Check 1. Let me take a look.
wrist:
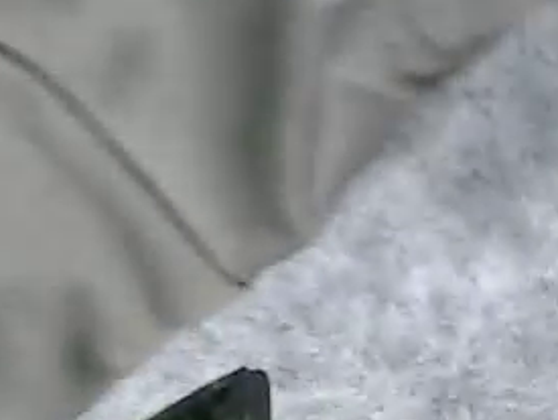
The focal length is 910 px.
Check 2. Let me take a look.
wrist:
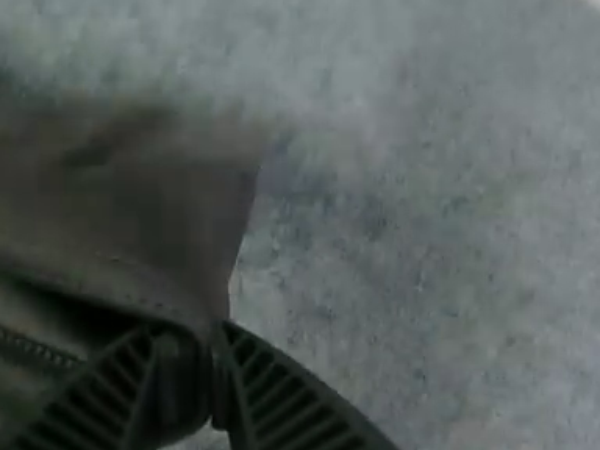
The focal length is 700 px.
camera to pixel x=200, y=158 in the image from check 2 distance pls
Seen from the camera, pixel x=200, y=158 in the image from check 2 lies at a depth of 10.5 inches.
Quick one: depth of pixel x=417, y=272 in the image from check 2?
From the lens, pixel x=417, y=272 in the image from check 2 is about 11.9 inches away.
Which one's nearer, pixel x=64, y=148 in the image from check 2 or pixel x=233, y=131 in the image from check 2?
Of pixel x=233, y=131 in the image from check 2 and pixel x=64, y=148 in the image from check 2, the one nearer the lens is pixel x=64, y=148 in the image from check 2.
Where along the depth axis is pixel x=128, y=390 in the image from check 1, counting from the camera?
From the lens, pixel x=128, y=390 in the image from check 1 is about 7.0 inches away.
